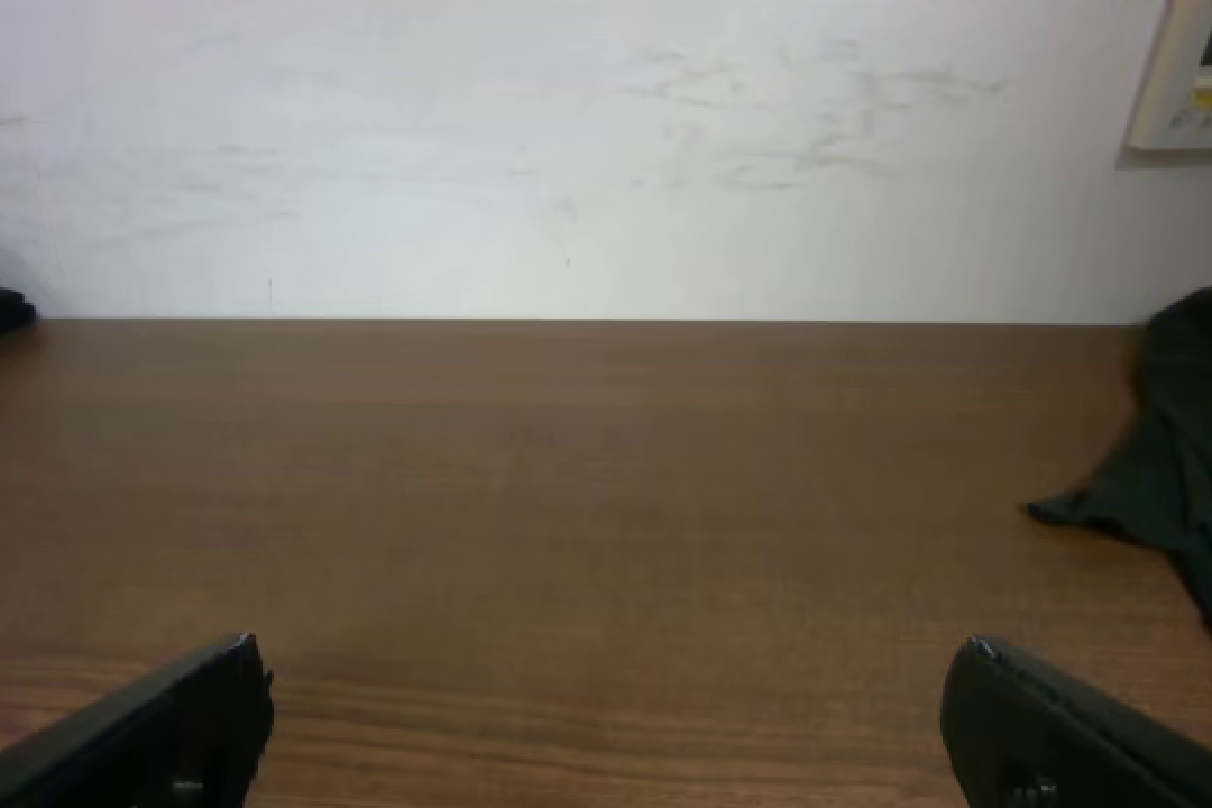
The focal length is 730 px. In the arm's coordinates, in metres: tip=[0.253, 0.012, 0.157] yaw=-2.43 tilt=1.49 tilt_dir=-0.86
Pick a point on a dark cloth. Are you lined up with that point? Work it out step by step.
Dark cloth: at (1208, 485)
Going straight down, the gripper lands: below the picture
Offset right in the picture ≈ 0.310 m
Offset up in the picture ≈ 0.243 m
Picture right, in the arm's axes = (cos(yaw), sin(yaw)) = (cos(-2.43), sin(-2.43)) = (-0.757, -0.653)
Picture up, in the arm's axes = (-sin(yaw), cos(yaw)) = (0.653, -0.757)
Move = offset right × picture right + offset up × picture up = 0.310 × (-0.757, -0.653) + 0.243 × (0.653, -0.757) = (-0.076, -0.386) m
Target = tip + move = (0.253, 0.012) + (-0.076, -0.386) = (0.177, -0.374) m
Length of the move = √((-0.076)² + (-0.386)²) = 0.393 m
Lined up (within 0.02 m)? 0.393 ≥ 0.02, so no
